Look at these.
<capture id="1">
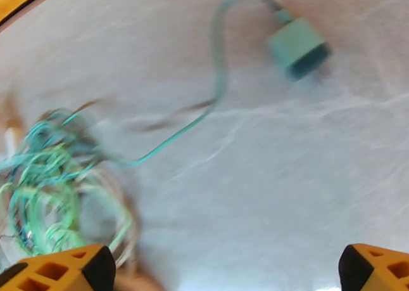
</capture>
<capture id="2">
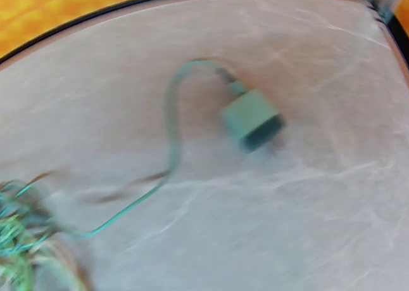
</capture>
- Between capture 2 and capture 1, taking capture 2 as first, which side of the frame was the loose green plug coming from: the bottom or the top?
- The bottom.
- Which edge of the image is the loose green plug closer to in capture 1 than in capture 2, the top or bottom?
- Top.
